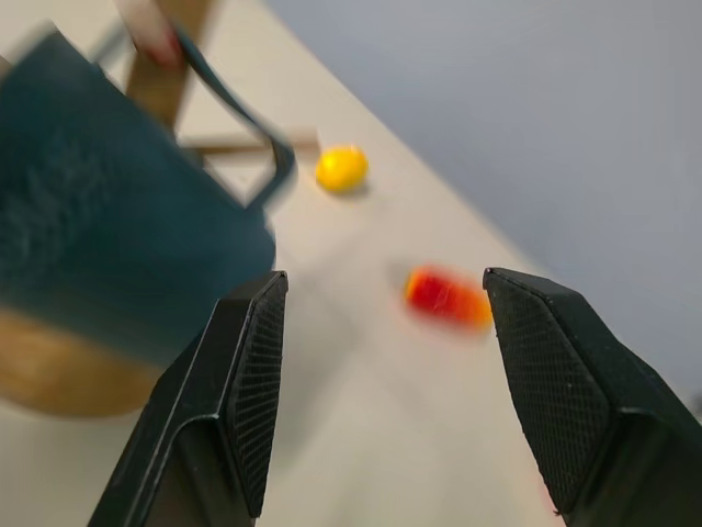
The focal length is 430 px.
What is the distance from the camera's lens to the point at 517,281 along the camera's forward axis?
8.6 cm

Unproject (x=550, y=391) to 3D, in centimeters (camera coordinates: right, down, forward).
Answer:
(3.4, 2.1, 7.1)

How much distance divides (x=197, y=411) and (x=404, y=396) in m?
0.302

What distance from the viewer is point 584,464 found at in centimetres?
6.3

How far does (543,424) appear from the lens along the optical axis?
74 mm

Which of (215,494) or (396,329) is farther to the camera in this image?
(396,329)

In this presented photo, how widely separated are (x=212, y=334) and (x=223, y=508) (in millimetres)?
26

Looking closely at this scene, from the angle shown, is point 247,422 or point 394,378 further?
point 394,378

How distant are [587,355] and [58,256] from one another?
0.414 feet

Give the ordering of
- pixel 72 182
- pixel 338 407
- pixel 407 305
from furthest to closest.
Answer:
pixel 407 305, pixel 338 407, pixel 72 182

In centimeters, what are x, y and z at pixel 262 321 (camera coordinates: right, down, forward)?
(-1.5, 1.0, 7.8)

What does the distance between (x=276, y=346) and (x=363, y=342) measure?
11.05 inches

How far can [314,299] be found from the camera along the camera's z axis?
373 mm

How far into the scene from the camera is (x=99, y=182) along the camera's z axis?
0.117 m

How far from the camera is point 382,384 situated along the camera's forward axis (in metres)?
0.339

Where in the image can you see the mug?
(121, 254)

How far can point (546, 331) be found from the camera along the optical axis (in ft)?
0.237

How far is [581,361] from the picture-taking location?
0.209 ft
